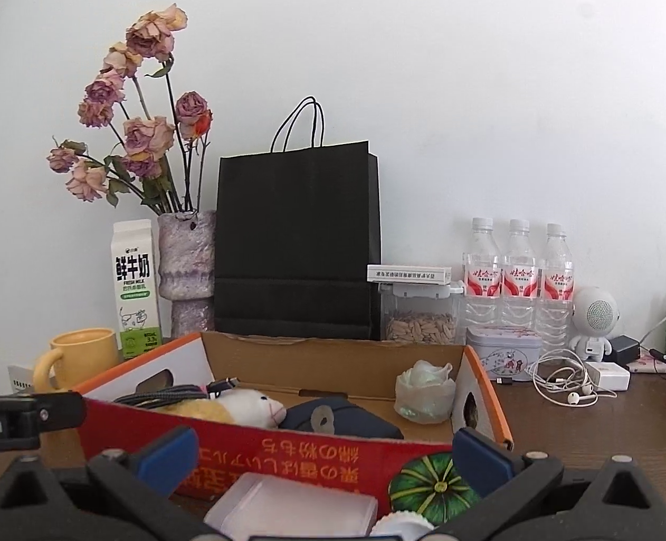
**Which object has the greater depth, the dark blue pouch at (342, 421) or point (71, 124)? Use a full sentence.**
Of the two, the dark blue pouch at (342, 421) and point (71, 124), the farther is point (71, 124).

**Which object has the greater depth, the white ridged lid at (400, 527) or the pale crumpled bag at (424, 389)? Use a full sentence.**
Of the two, the white ridged lid at (400, 527) and the pale crumpled bag at (424, 389), the farther is the pale crumpled bag.

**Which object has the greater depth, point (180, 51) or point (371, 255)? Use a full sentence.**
Of the two, point (180, 51) and point (371, 255), the farther is point (180, 51).

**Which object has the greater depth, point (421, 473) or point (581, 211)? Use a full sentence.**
Of the two, point (421, 473) and point (581, 211), the farther is point (581, 211).

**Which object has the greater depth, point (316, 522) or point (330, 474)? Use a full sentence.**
Of the two, point (316, 522) and point (330, 474), the farther is point (330, 474).

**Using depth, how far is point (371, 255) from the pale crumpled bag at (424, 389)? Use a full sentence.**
A string stretched from point (371, 255) to the pale crumpled bag at (424, 389) would measure 243 mm.

